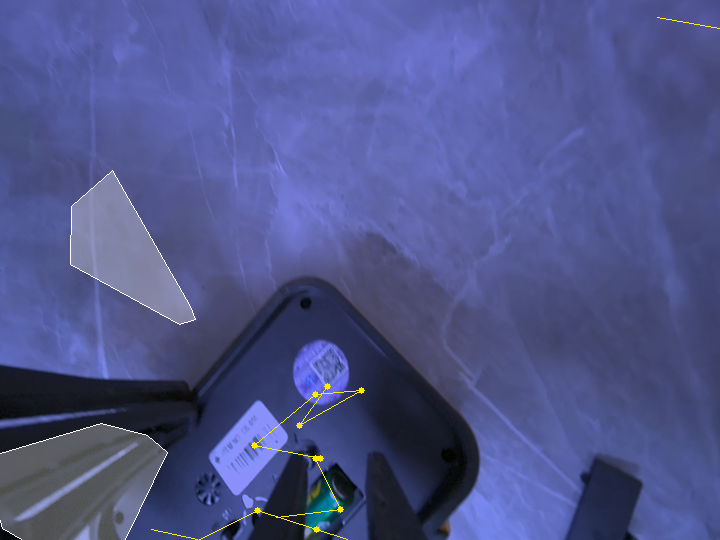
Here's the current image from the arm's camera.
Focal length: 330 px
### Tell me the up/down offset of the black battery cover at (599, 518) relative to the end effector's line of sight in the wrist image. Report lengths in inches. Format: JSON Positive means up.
{"up_in": -2.4}

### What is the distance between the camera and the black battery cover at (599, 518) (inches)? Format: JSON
{"result_in": 5.6}

